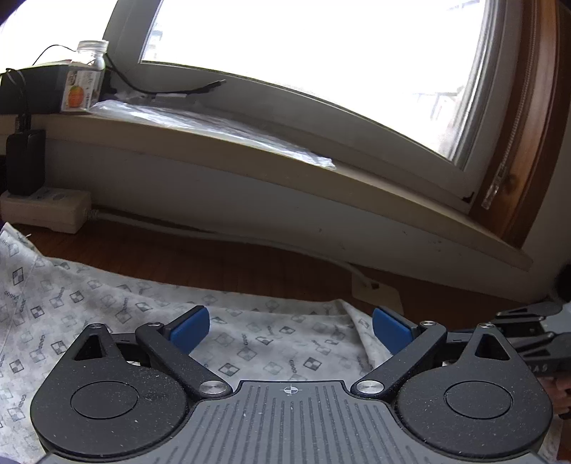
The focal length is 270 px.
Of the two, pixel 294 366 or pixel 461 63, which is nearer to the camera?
pixel 294 366

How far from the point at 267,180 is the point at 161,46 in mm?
279

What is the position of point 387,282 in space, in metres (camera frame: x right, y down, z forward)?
(0.120, 0.045, 0.330)

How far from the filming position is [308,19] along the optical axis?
0.951ft

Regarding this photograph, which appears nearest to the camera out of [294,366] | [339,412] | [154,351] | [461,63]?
[339,412]

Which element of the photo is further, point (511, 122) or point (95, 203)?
point (511, 122)

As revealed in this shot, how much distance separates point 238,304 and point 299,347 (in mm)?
62

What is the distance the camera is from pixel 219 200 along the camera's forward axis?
274 mm

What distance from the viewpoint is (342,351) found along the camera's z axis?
0.176m

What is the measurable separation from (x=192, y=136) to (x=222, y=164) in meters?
0.037

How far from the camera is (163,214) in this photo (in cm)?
27.0

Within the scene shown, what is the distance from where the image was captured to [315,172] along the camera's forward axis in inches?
9.38

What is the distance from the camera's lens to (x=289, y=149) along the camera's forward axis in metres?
0.258

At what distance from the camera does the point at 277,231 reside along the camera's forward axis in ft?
0.998

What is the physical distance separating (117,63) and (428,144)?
0.506 meters

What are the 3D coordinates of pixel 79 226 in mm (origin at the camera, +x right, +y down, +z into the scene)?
(-208, -20, 204)

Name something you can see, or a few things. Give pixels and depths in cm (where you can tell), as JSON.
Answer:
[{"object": "patterned garment", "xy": [106, 321]}, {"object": "wooden floor", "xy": [249, 264], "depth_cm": 26.3}]

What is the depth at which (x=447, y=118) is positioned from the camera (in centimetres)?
38.5
